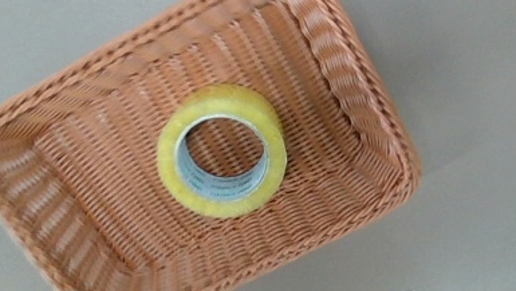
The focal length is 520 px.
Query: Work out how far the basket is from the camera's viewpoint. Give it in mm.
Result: about 430 millimeters
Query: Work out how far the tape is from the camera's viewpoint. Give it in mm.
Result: about 499 millimeters
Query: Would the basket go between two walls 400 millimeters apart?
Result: yes
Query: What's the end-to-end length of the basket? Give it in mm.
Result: about 338 millimeters
